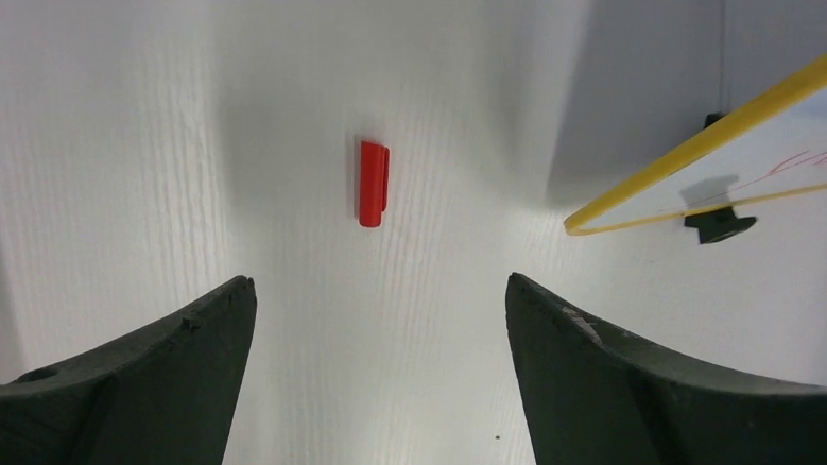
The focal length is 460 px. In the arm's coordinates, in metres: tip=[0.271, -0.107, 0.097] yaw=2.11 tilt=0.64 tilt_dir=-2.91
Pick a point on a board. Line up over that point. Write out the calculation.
Board: at (750, 139)
Where the gripper would land: (342, 217)
Gap right in the picture ≈ 0.105 m
Gap up in the picture ≈ 0.045 m
Picture right, in the arm's axes = (cos(yaw), sin(yaw)) = (cos(2.11), sin(2.11)) = (-0.513, 0.858)
Picture up, in the arm's axes = (-sin(yaw), cos(yaw)) = (-0.858, -0.513)
Move = gap right × picture right + gap up × picture up = 0.105 × (-0.513, 0.858) + 0.045 × (-0.858, -0.513) = (-0.092, 0.067) m
New position = tip + move = (0.271, -0.107) + (-0.092, 0.067) = (0.179, -0.040) m
Length of the move = √((-0.092)² + 0.067²) = 0.114 m
Lined up already (within 0.02 m)? 0.114 ≥ 0.02, so no
